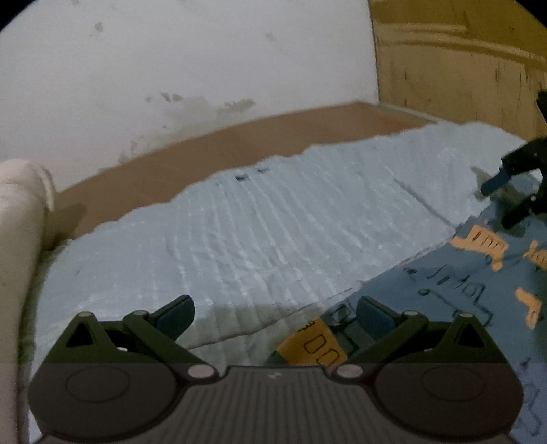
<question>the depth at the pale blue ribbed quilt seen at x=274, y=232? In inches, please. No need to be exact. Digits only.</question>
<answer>11</answer>
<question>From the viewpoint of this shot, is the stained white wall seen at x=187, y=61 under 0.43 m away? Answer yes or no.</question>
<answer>No</answer>
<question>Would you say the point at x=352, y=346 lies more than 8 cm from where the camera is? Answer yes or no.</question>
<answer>Yes</answer>
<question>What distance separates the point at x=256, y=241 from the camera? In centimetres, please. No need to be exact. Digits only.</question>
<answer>28</answer>
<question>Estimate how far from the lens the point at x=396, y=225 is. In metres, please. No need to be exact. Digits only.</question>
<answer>0.26</answer>
